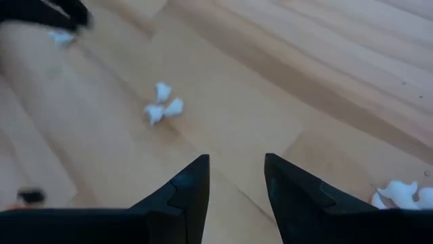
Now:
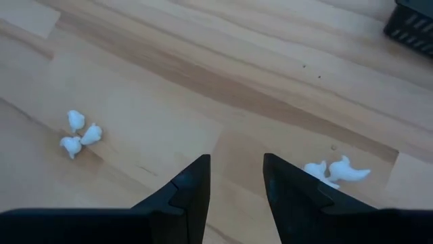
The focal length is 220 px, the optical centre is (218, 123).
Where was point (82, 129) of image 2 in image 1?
[167, 101]
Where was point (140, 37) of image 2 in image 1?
[235, 30]
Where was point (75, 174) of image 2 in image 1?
[151, 140]
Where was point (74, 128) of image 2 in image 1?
[159, 99]
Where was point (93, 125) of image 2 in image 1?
[177, 99]
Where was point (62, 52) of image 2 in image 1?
[162, 32]
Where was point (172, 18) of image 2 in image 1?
[269, 17]
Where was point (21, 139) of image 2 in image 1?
[112, 100]
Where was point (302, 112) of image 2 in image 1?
[395, 129]
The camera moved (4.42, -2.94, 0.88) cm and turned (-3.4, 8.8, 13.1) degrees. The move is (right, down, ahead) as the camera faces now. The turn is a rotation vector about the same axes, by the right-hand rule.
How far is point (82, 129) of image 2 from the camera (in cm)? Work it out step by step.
In image 1: (167, 101)
Lens distortion: small
Without the rotation = (167, 101) rotated by (3.4, -8.8, -13.1) degrees = (124, 103)
Shift in x = 124 − 82 = 42 px
Pixels from centre = 124 − 218 = -94 px
Depth = (focal length × move right − pixels from centre × move ahead) ÷ shift = (220 × 4.42 − (-94) × 0.88) ÷ 42 = (972.4 − (-82.72)) ÷ 42 = 1055.12 ÷ 42 = 25.1 cm
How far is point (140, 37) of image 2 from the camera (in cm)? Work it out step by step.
In image 1: (235, 30)
Lens distortion: small
Without the rotation = (235, 30) rotated by (3.4, -8.8, -13.1) degrees = (178, 16)
Shift in x = 178 − 140 = 38 px
Pixels from centre = 178 − 218 = -40 px
Depth = (focal length × move right − pixels from centre × move ahead) ÷ shift = (220 × 4.42 − (-40) × 0.88) ÷ 38 = (972.4 − (-35.2)) ÷ 38 = 1007.6 ÷ 38 = 26.5 cm
